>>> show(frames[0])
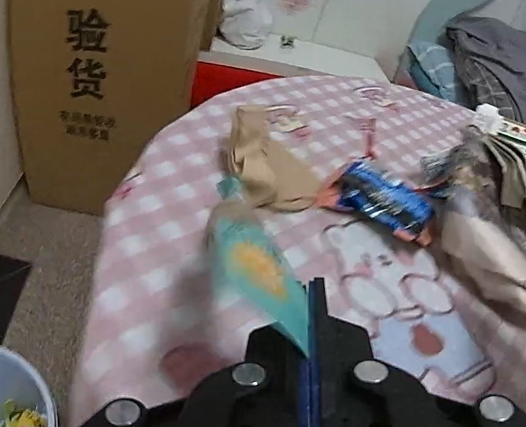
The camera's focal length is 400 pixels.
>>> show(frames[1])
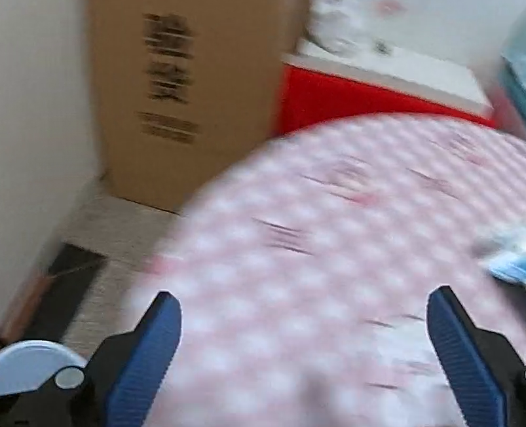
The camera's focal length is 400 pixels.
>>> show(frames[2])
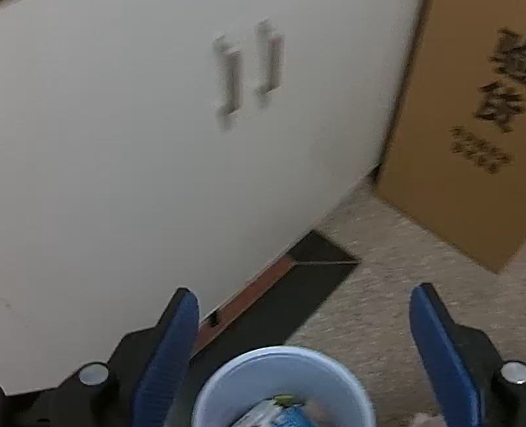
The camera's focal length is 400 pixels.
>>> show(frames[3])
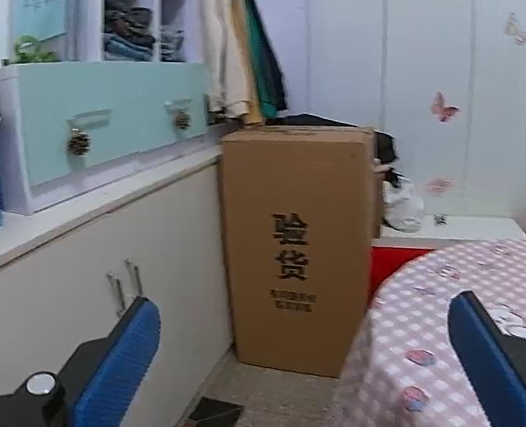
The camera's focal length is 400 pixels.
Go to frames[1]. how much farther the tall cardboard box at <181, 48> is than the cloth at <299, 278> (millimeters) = 572
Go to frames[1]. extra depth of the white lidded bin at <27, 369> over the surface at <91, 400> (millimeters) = 543
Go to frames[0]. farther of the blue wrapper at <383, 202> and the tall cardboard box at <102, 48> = tall cardboard box
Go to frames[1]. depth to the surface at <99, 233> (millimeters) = 1092
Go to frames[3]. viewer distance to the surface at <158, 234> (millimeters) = 963
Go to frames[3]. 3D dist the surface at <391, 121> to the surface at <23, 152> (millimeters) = 1460
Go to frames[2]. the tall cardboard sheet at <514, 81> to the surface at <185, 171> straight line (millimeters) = 643
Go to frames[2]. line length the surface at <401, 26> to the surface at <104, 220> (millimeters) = 653
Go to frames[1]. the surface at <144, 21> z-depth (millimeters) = 772
